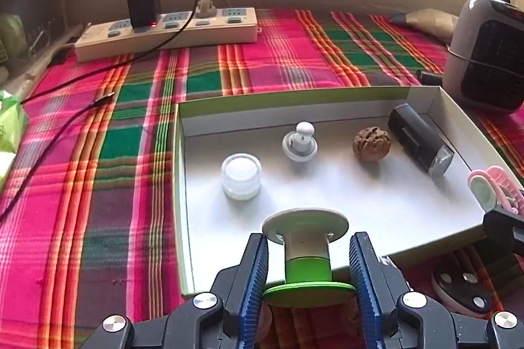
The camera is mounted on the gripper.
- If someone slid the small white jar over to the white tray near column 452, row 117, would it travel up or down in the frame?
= up
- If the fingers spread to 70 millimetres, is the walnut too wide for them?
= no
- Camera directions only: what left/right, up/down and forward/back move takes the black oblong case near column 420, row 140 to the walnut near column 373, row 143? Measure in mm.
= left 42, down 4 and back 10
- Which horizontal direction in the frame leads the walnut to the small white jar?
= left
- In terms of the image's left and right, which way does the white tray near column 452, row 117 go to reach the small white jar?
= left
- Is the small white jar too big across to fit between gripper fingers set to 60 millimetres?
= no
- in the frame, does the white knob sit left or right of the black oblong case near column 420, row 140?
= left
